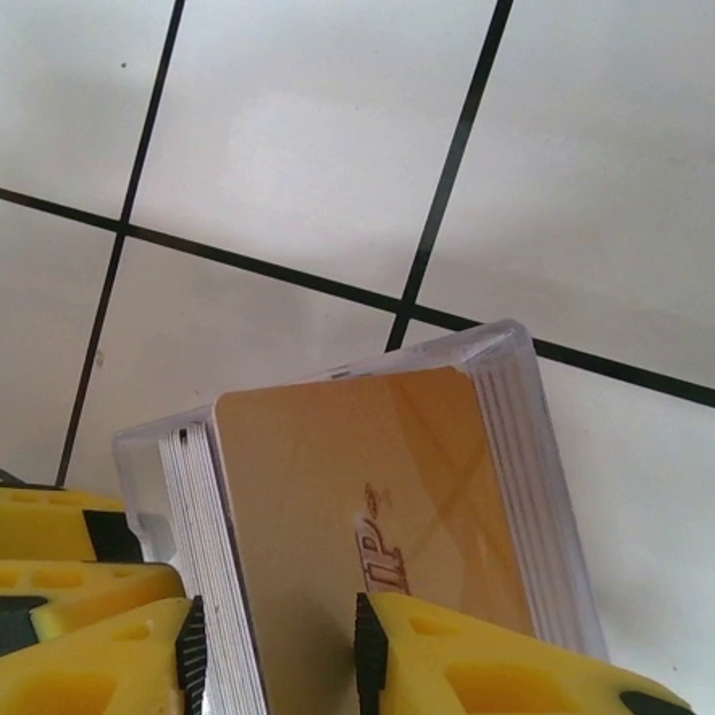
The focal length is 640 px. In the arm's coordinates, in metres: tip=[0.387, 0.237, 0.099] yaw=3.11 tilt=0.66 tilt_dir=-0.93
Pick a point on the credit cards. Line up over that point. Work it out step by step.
Credit cards: pixel (347, 502)
Going straight down, the gripper lands at: (285, 625)
Error right in the picture ≈ 0.004 m
Error up in the picture ≈ 0.016 m
Picture right, in the arm's axes = (cos(yaw), sin(yaw)) = (cos(3.11), sin(3.11)) = (-1.000, 0.032)
Picture up, in the arm's axes = (-sin(yaw), cos(yaw)) = (-0.032, -1.000)
Move = error right × picture right + error up × picture up = 0.004 × (-1.000, 0.032) + 0.016 × (-0.032, -1.000) = (-0.005, -0.016) m
New position = tip + move = (0.387, 0.237) + (-0.005, -0.016) = (0.382, 0.221) m
Distance to move = √((-0.005)² + (-0.016)²) = 0.017 m
Lined up already (within 0.02 m)? 0.017 < 0.02, so yes
